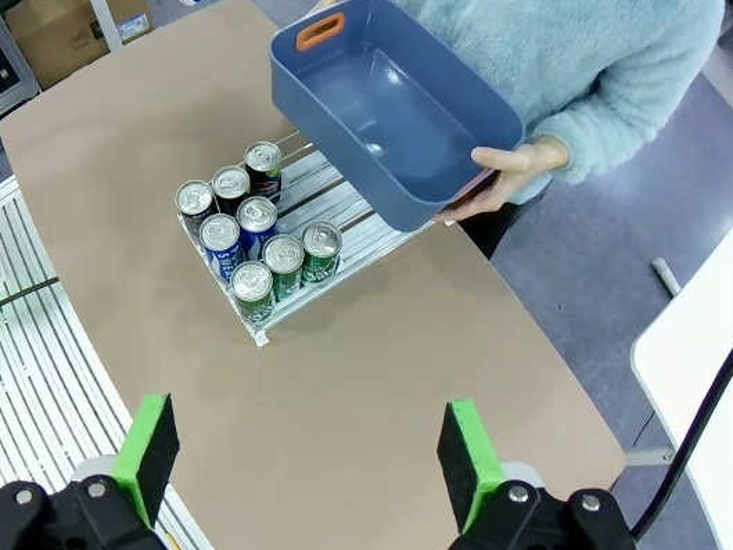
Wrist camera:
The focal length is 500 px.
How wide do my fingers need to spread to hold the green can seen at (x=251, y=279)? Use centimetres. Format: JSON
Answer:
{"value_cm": 4.9}
